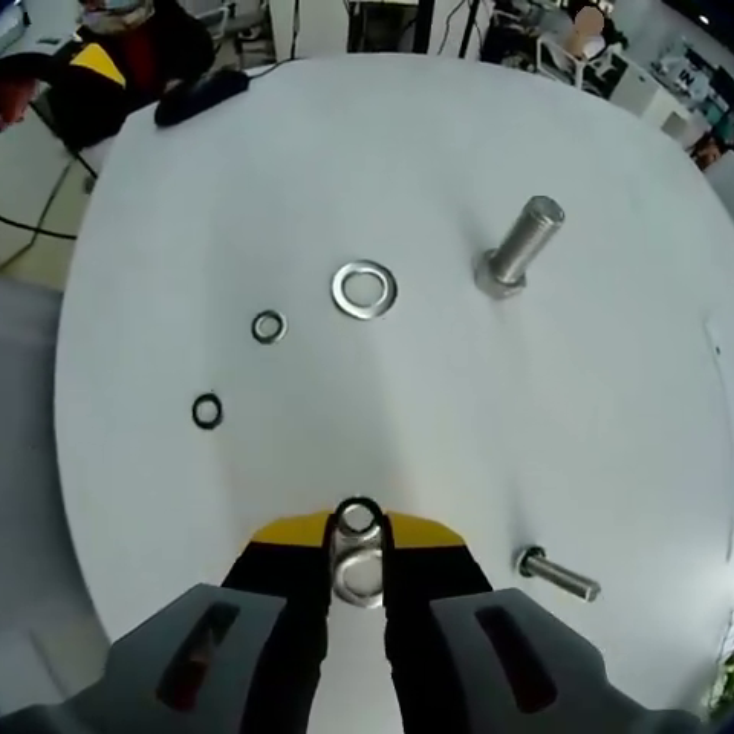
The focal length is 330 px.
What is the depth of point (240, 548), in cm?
13.9
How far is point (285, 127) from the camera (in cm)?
21.3
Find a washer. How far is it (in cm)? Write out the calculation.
Location: (361, 266)
Endpoints: (332, 289), (396, 289)
Span in pixels = 396 − 332 = 64 px
Real span ≈ 3.5 cm
Depth = focal length × real span ÷ span in pixels = 330 × 3.5 ÷ 64 = 18.0 cm
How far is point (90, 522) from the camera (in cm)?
13.9
